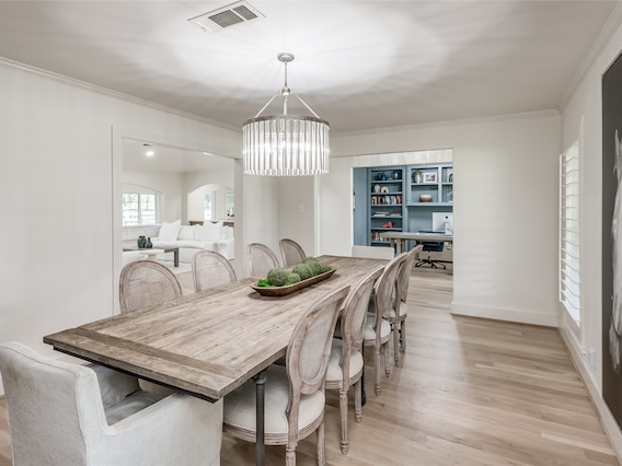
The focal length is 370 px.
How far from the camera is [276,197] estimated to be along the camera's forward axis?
5748mm

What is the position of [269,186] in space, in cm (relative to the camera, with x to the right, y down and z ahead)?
(-63, -71, 559)

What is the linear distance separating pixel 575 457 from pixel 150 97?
13.4 ft

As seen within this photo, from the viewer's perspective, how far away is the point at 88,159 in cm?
313

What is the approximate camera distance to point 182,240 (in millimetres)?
9253

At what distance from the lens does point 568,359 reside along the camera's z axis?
3.26 metres

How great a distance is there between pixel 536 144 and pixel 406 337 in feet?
8.50

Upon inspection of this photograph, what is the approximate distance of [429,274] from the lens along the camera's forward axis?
7.44 m

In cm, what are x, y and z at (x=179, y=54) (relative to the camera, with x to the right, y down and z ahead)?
(-89, -120, 245)

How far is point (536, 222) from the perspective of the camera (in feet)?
13.8

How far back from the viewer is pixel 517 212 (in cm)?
429

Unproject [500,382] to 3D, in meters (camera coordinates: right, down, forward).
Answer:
(1.44, 1.13, 2.82)

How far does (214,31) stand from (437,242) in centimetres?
703

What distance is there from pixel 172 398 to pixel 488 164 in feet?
14.0

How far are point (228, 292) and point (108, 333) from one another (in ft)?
2.92

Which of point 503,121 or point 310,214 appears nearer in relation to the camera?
point 503,121

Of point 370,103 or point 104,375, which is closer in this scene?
point 104,375

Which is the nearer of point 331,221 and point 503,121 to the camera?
point 503,121

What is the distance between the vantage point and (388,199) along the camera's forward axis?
9184mm

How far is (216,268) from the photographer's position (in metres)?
2.87

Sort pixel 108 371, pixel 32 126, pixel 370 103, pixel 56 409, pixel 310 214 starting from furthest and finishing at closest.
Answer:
pixel 310 214
pixel 370 103
pixel 32 126
pixel 108 371
pixel 56 409

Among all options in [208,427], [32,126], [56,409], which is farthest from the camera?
[32,126]
